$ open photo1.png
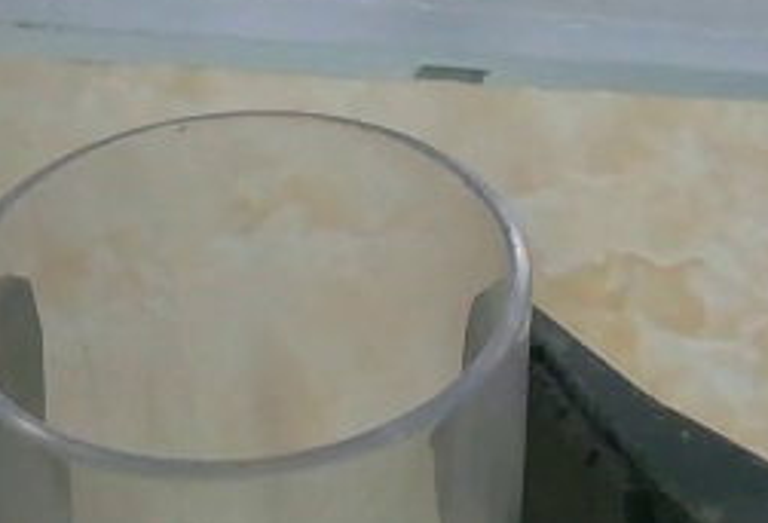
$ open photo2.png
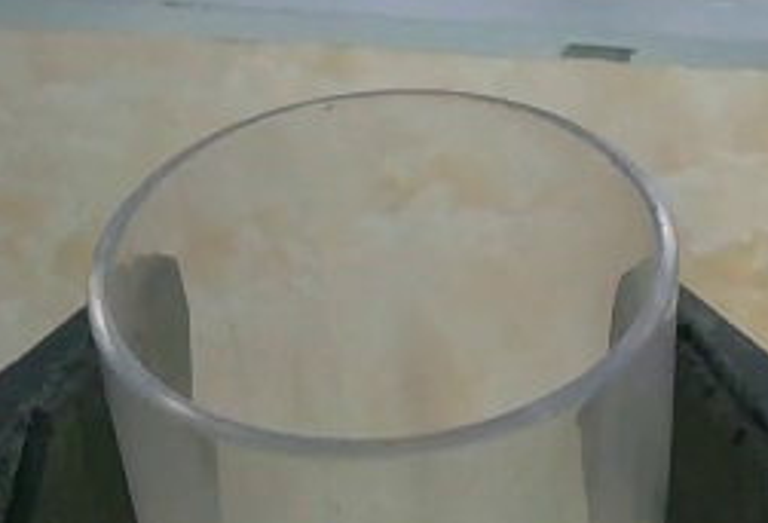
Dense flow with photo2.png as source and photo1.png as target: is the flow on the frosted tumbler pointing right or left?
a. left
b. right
a
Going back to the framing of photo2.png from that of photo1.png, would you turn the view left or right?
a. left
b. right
a
